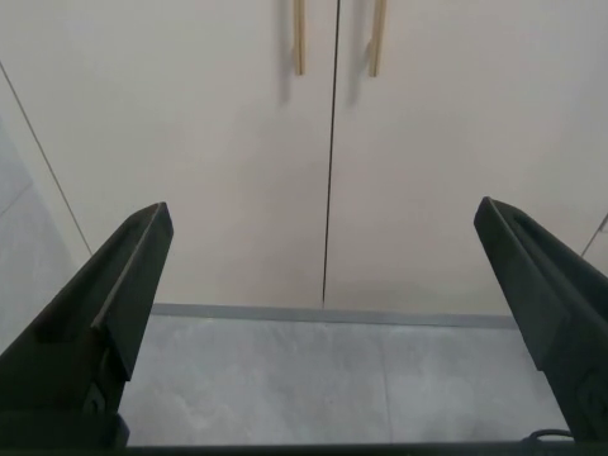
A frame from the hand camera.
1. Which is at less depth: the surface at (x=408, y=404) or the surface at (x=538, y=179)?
surface at (x=538, y=179)
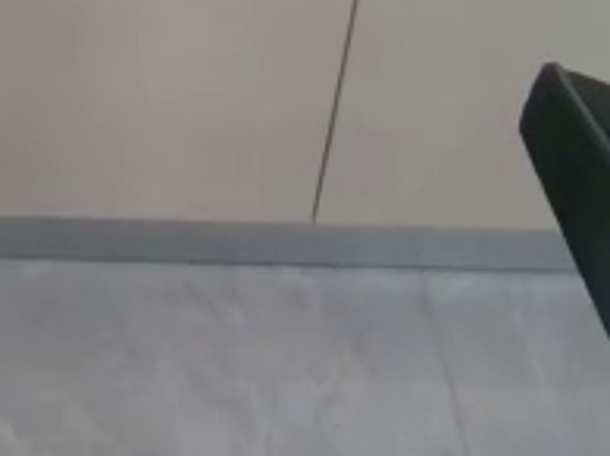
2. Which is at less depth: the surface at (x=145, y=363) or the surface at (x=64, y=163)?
surface at (x=64, y=163)
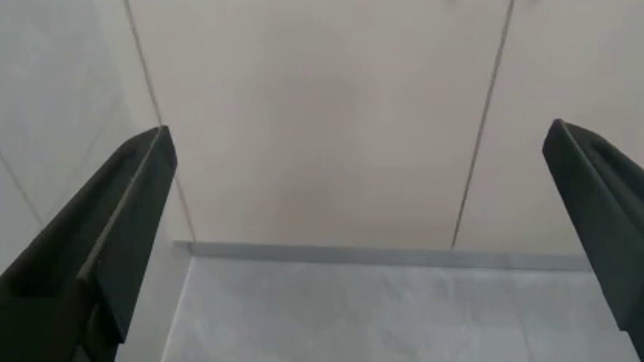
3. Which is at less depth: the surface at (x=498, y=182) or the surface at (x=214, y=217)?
surface at (x=498, y=182)
